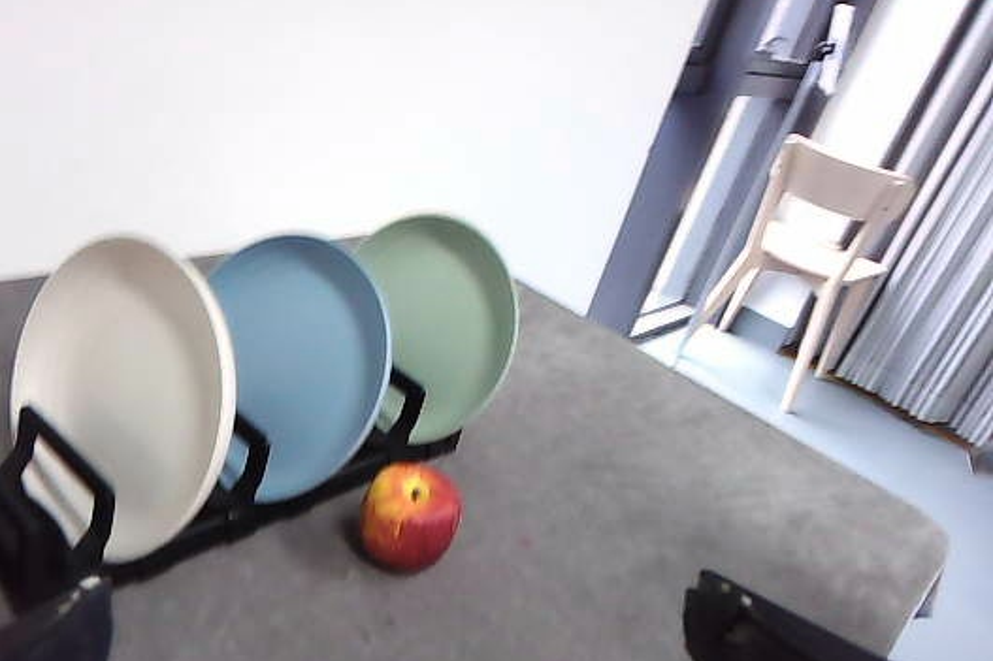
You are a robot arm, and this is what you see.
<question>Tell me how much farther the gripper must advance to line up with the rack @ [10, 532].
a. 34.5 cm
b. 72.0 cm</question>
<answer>a</answer>
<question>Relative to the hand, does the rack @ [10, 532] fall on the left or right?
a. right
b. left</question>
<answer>b</answer>
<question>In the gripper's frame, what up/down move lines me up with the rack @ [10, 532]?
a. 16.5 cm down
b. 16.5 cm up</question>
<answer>a</answer>
